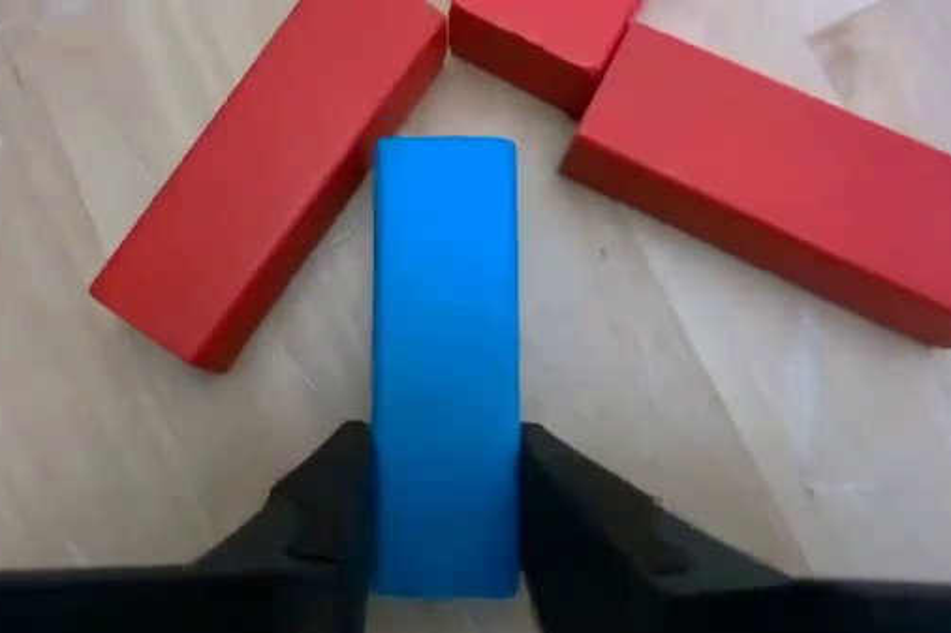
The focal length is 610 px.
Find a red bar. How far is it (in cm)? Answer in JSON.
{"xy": [540, 44], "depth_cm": 10.0}
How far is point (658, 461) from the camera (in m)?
0.104
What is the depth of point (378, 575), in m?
0.090
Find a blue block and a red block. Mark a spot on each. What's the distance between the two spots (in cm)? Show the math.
Blue block: pixel (444, 316), depth ≈ 9.4 cm
Red block: pixel (249, 203), depth ≈ 9.8 cm
Difference in the image plane ≈ 3.6 cm
Depth difference = 9.8 - 9.4 = 0.4 cm
Total distance = √(difference in the image plane² + depth difference²) = √(3.6² + 0.4²) = 3.6 cm
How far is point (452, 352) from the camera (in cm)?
9.3
